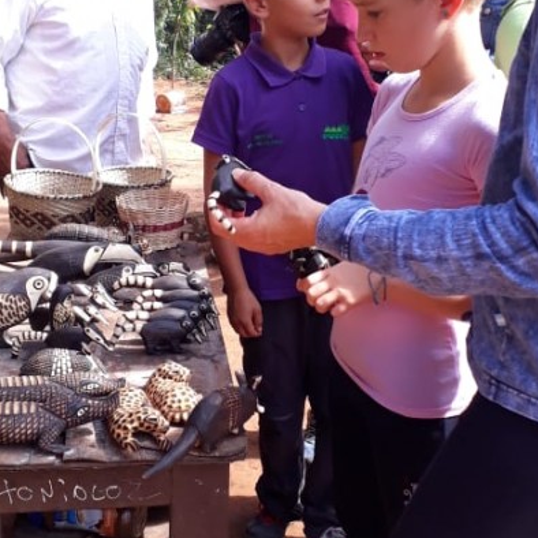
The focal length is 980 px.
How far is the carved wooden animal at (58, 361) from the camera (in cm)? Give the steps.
Edge pixels: (20, 367), (104, 367)
Actual span ≈ 20.7 cm
Apparent span = 104 - 20 = 84 px
Depth = focal length · actual span / apparent span = 980 · 20.7 / 84 = 241.5 cm
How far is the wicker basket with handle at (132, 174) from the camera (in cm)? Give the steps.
Edge pixels: (118, 113), (122, 228)
Actual span ≈ 41.8 cm
Apparent span = √((122 - 118)² + (228 - 113)²) = 115 px
Depth = focal length · actual span / apparent span = 980 · 41.8 / 115 = 356.2 cm
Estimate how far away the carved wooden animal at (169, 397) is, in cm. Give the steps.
Edge pixels: (152, 371), (192, 412)
Actual span ≈ 13.3 cm
Apparent span = √((192 - 152)² + (412 - 371)²) = 57 px
Depth = focal length · actual span / apparent span = 980 · 13.3 / 57 = 228.7 cm
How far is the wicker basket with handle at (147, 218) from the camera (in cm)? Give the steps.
Edge pixels: (115, 200), (189, 200)
Actual span ≈ 25.1 cm
Apparent span = 189 - 115 = 74 px
Depth = focal length · actual span / apparent span = 980 · 25.1 / 74 = 332.4 cm
